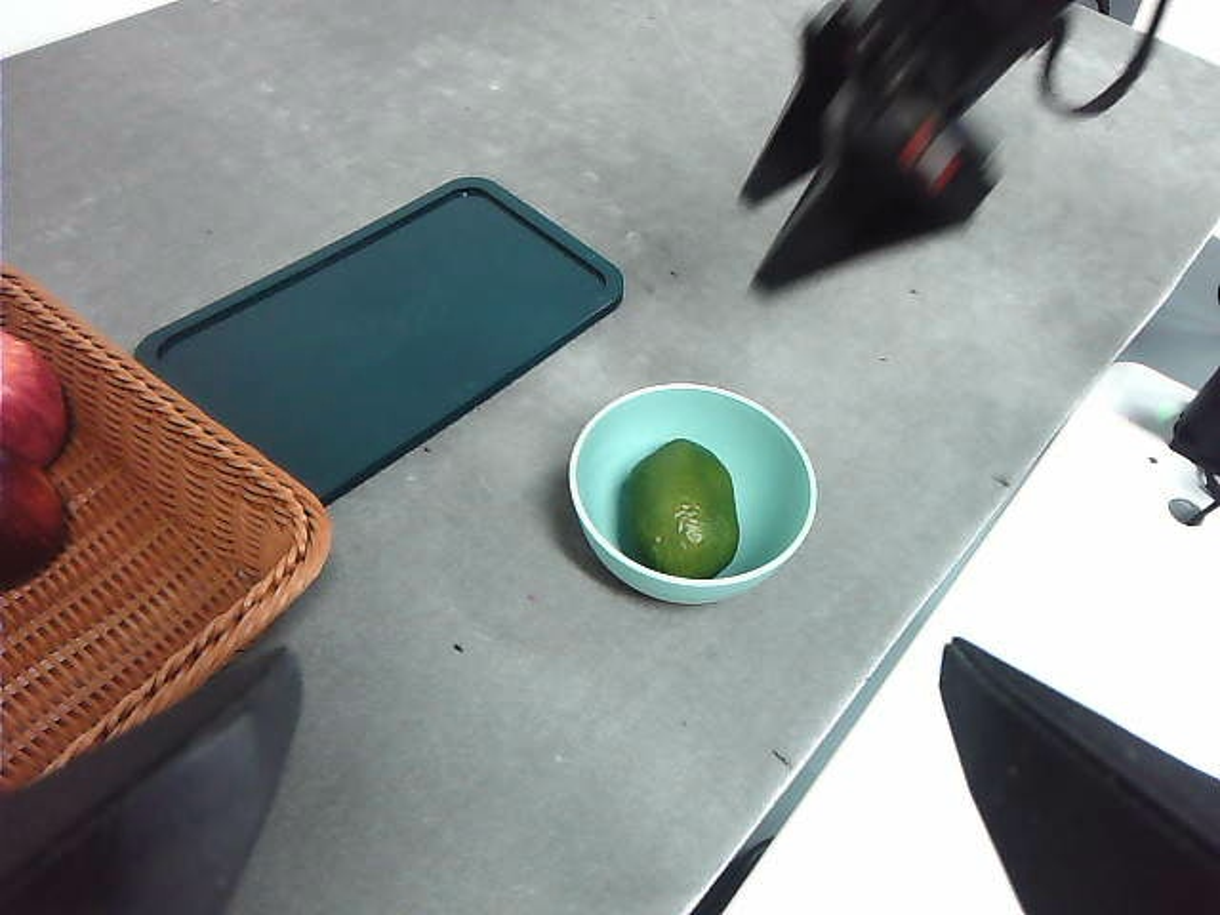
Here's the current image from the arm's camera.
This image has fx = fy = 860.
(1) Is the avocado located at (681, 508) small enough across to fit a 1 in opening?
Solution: no
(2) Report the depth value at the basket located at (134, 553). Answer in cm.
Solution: Approximately 42.1 cm.
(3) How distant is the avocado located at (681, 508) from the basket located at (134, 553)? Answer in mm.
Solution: Roughly 265 mm in a straight line.
